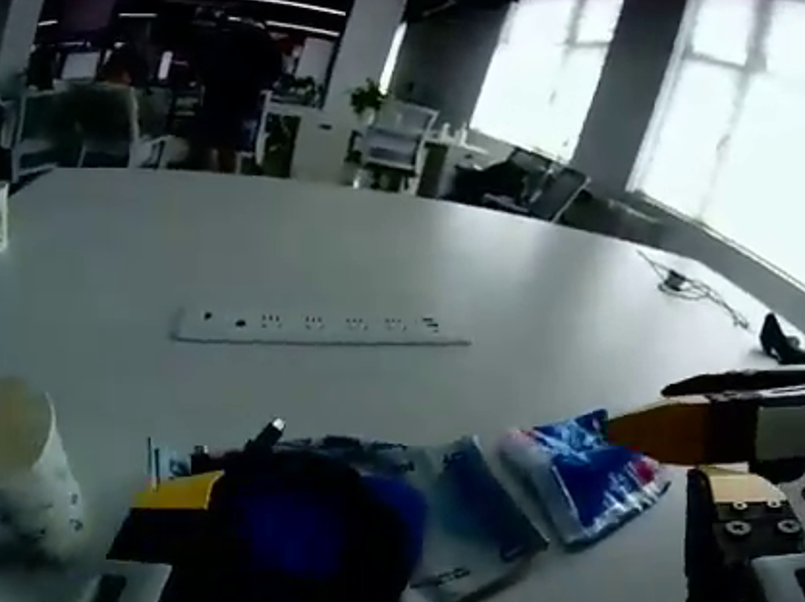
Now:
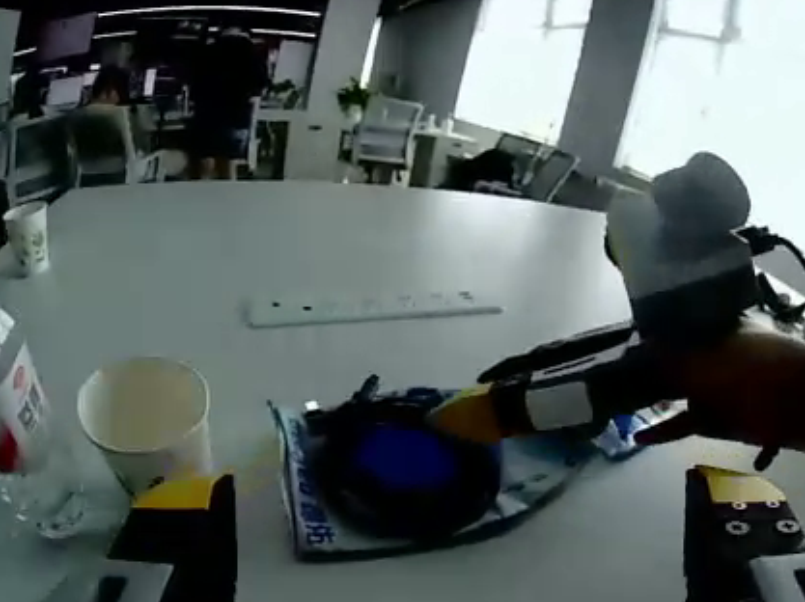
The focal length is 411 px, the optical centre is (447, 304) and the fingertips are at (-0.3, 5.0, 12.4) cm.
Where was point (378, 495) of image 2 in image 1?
[259, 573]
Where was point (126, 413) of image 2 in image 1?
out of view
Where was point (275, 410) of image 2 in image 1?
[155, 449]
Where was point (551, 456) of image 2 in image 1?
[482, 544]
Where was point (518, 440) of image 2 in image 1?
[445, 517]
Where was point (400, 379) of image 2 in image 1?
[321, 423]
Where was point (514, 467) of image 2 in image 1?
[433, 555]
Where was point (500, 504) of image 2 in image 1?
out of view
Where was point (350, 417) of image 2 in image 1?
[240, 469]
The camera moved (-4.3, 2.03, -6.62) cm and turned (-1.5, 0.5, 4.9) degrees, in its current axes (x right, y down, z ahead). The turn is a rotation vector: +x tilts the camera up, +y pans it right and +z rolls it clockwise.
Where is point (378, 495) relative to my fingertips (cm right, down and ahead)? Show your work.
Same point in image 1: (259, 573)
Lens distortion: too large to triangulate
Depth by eye ≈ 21.4 cm
Right of the camera ≈ -3.9 cm
Down from the camera ≈ 10.9 cm
From the fingertips = (right, down, depth) - fingertips = (-3.9, 10.9, 21.4) - (-0.3, 5.0, 12.4) = (-3.6, 5.9, 9.0) cm
Between the fingers? no
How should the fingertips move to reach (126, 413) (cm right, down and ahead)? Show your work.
Same point in image 1: out of view, so can't triangulate
Depth by eye ≈ 16.4 cm
Right of the camera ≈ -17.2 cm
Down from the camera ≈ 5.9 cm
From the fingertips = (right, down, depth) - fingertips = (-17.2, 5.9, 16.4) - (-0.3, 5.0, 12.4) = (-16.9, 0.9, 4.0) cm
Between the fingers? no
